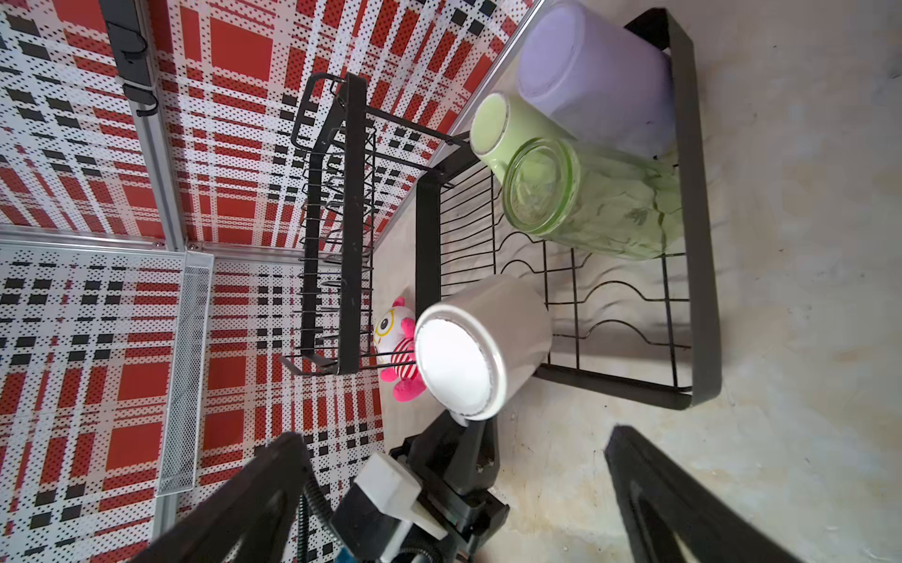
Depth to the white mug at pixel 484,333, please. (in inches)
8.3
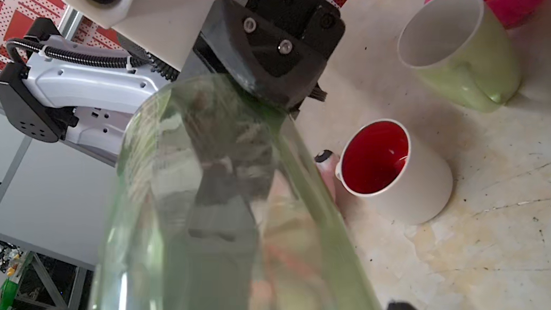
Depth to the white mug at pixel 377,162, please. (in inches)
16.2
